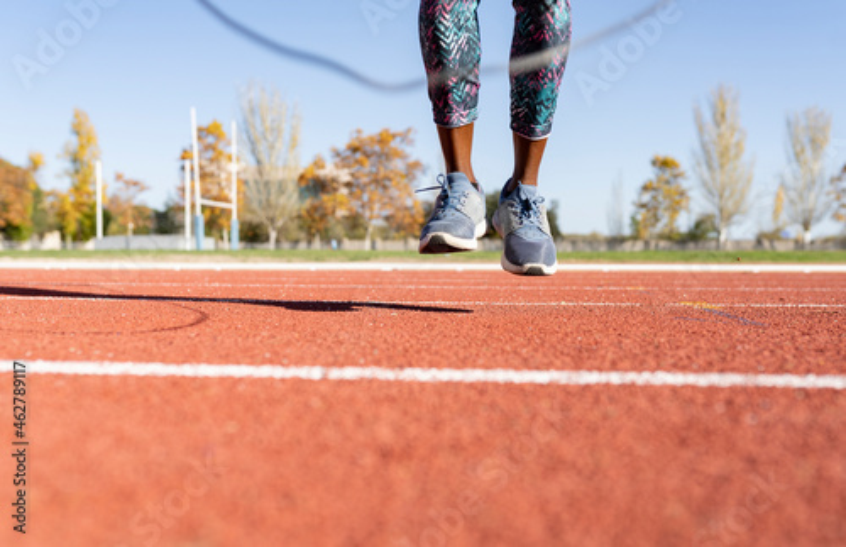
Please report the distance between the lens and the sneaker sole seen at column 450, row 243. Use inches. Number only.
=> 77.0
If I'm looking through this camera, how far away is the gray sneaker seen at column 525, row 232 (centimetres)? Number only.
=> 204.1
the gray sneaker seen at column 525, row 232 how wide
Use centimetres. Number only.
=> 9.1
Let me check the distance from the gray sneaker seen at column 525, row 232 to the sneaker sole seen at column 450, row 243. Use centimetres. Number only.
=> 17.0
